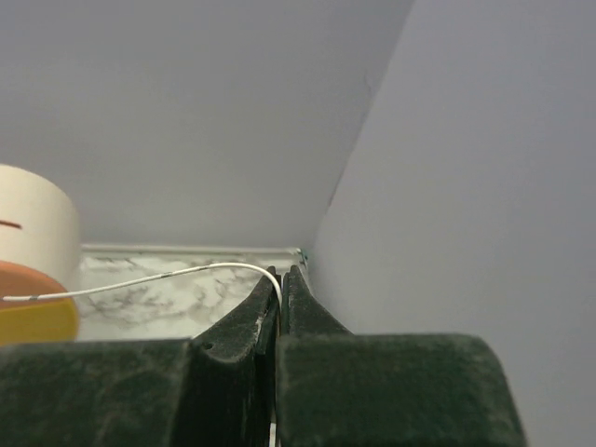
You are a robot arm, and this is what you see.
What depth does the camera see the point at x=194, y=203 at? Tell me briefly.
I'd estimate 69.3 centimeters.
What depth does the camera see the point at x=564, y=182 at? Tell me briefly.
I'd estimate 31.6 centimeters.
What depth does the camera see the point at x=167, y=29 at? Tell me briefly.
I'd estimate 47.5 centimeters.
